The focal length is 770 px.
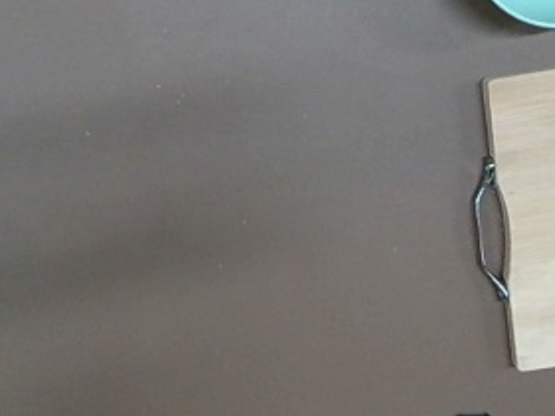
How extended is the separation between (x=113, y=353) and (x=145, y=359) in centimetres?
2.6

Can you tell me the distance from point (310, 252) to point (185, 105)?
14.9 centimetres

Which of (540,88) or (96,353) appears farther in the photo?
(96,353)

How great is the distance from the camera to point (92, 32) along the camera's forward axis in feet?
1.829

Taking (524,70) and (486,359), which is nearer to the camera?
(524,70)

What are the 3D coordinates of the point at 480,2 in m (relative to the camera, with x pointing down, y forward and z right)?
(-0.152, 0.555, 0.150)

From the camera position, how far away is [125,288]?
609 mm

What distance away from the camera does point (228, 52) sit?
1.844 ft

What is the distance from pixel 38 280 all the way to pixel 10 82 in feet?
0.511

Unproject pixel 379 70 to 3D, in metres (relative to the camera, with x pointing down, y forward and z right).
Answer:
(-0.103, 0.567, 0.076)

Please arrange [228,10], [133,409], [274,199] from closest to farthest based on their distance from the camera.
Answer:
1. [228,10]
2. [274,199]
3. [133,409]

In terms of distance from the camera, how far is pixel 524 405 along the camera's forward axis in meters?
0.638

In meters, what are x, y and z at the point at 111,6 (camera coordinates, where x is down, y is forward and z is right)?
(-0.148, 0.553, -0.121)

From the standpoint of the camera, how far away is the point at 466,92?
572 millimetres

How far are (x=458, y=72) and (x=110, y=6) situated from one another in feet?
0.862

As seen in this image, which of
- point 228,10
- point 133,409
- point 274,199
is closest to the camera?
point 228,10

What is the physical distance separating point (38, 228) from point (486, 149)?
34.9 centimetres

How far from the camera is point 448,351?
2.051 ft

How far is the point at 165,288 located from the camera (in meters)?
0.609

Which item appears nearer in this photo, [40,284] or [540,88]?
[540,88]

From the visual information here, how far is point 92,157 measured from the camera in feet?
1.908

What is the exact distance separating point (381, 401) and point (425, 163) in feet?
0.654

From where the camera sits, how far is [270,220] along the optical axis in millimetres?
596
